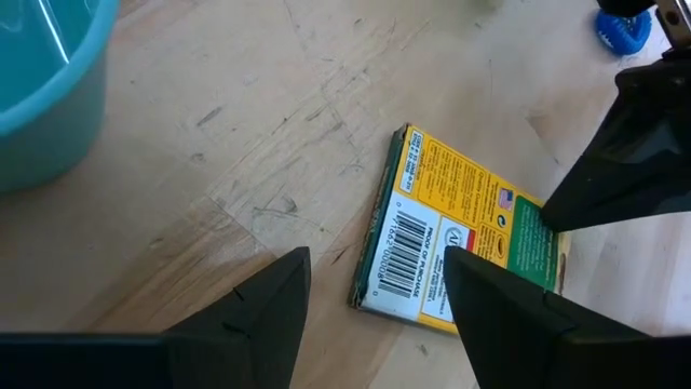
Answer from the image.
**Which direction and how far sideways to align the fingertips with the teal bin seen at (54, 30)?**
Left by 8.7 centimeters.

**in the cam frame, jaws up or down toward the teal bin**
Up.

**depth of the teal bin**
9.0 centimeters.

